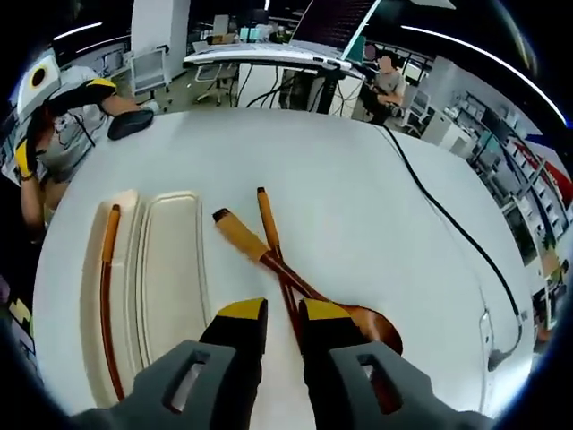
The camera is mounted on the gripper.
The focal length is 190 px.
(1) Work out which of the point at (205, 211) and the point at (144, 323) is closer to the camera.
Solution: The point at (144, 323)
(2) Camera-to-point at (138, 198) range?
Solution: 5.3 inches
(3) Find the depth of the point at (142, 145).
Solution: 8.1 inches
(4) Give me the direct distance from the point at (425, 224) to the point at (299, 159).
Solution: 7.3 inches
